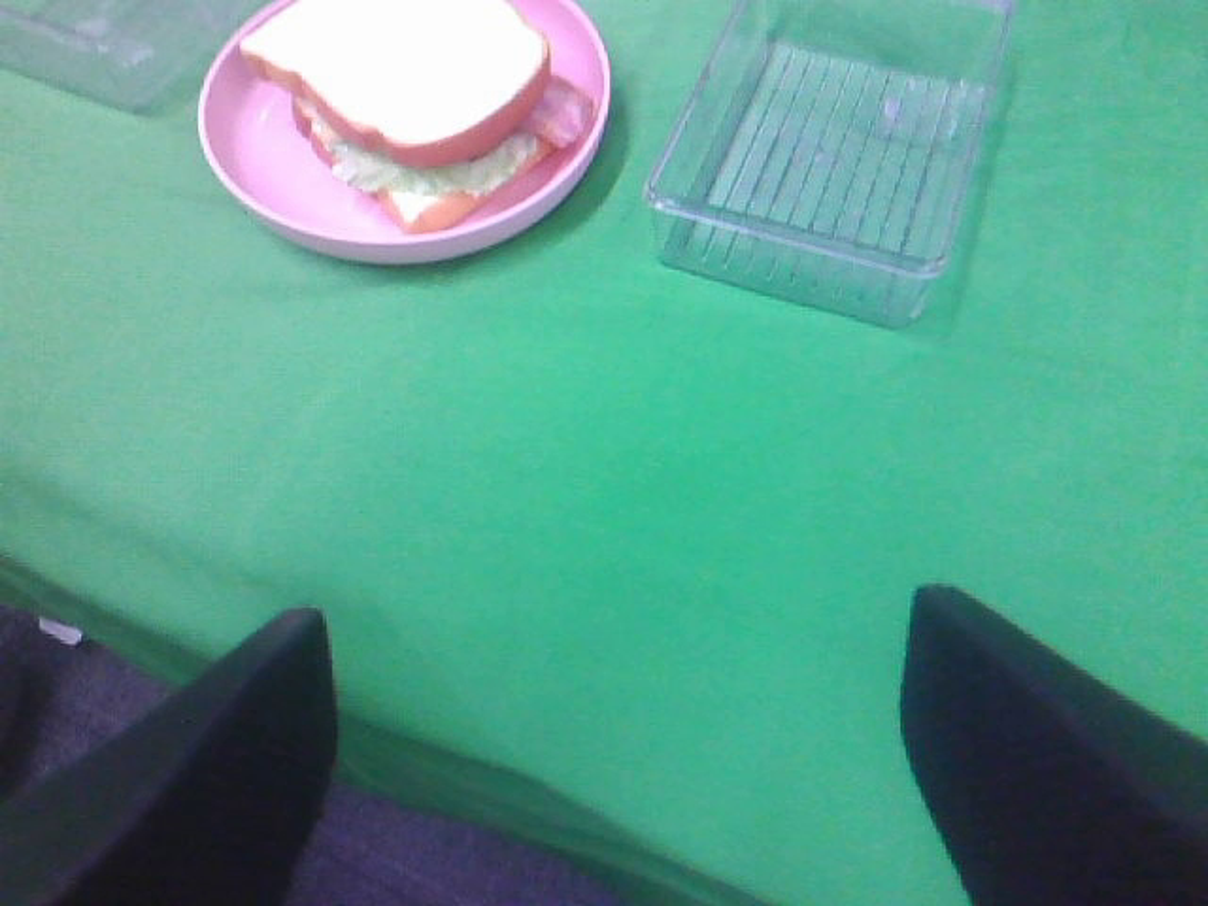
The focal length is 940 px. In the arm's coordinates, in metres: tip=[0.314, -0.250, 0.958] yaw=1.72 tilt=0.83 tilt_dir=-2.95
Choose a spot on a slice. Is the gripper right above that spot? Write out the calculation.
Slice: pixel (425, 83)
Where the gripper would land: (618, 808)
Offset right in the image: about -0.088 m
Offset up in the image: about 0.316 m
Image right, in the arm's axes = (cos(yaw), sin(yaw)) = (cos(1.72), sin(1.72)) = (-0.149, 0.989)
Image up, in the arm's axes = (-sin(yaw), cos(yaw)) = (-0.989, -0.149)
Move = offset right * image right + offset up * image up = -0.088 * (-0.149, 0.989) + 0.316 * (-0.989, -0.149) = (-0.299, -0.134) m
Goal = tip + move = (0.314, -0.250) + (-0.299, -0.134) = (0.015, -0.384) m
Length of the move = sqrt((-0.299)^2 + (-0.134)^2) = 0.328 m
Lined up (within 0.02 m)? 0.328 >= 0.02, so no
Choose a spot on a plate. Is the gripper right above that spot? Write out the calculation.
Plate: pixel (257, 151)
Where the gripper would land: (618, 808)
Offset right in the image: about -0.182 m
Offset up in the image: about 0.315 m
Image right, in the arm's axes = (cos(yaw), sin(yaw)) = (cos(1.72), sin(1.72)) = (-0.149, 0.989)
Image up, in the arm's axes = (-sin(yaw), cos(yaw)) = (-0.989, -0.149)
Move = offset right * image right + offset up * image up = -0.182 * (-0.149, 0.989) + 0.315 * (-0.989, -0.149) = (-0.284, -0.227) m
Goal = tip + move = (0.314, -0.250) + (-0.284, -0.227) = (0.030, -0.477) m
Length of the move = sqrt((-0.284)^2 + (-0.227)^2) = 0.364 m
Lined up (within 0.02 m)? 0.364 >= 0.02, so no
